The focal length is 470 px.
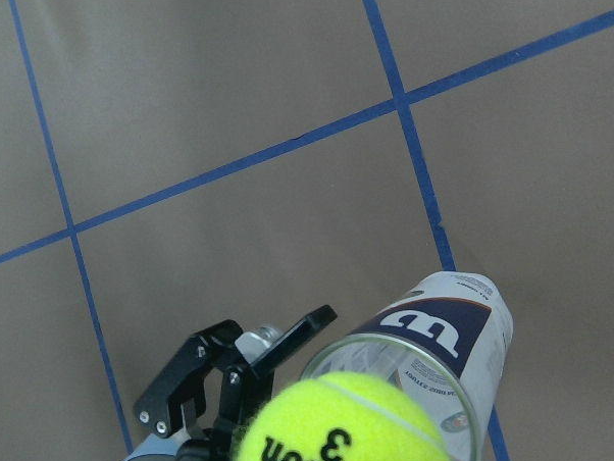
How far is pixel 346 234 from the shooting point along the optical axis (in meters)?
0.41

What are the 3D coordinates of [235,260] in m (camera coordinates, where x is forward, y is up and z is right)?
(0.459, -0.029, -0.070)

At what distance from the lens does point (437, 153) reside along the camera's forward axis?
371mm

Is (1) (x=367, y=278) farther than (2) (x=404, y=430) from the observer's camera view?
Yes

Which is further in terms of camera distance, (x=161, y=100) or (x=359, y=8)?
(x=161, y=100)

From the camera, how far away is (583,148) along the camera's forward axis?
1.081 feet

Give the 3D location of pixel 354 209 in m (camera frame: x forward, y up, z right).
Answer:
(0.403, 0.018, 0.041)

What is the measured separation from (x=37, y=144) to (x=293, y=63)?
346 mm

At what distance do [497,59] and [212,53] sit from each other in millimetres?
255

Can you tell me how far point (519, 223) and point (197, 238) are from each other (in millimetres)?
297

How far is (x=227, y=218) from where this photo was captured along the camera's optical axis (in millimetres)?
458

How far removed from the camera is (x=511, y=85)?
345mm

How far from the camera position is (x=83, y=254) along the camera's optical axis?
0.55 meters

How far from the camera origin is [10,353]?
61.9 cm

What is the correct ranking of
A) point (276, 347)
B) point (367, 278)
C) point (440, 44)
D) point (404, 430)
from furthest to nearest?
point (367, 278) > point (440, 44) > point (276, 347) > point (404, 430)

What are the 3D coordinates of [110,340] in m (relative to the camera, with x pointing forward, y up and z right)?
(0.540, -0.126, -0.226)

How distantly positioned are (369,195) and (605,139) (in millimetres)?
172

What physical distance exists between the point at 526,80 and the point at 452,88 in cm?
5.2

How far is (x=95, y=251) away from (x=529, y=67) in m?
0.47

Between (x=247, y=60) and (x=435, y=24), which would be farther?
(x=247, y=60)

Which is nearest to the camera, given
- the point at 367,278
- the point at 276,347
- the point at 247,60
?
the point at 276,347

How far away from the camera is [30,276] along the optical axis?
0.59m

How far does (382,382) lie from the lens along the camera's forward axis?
0.14 m
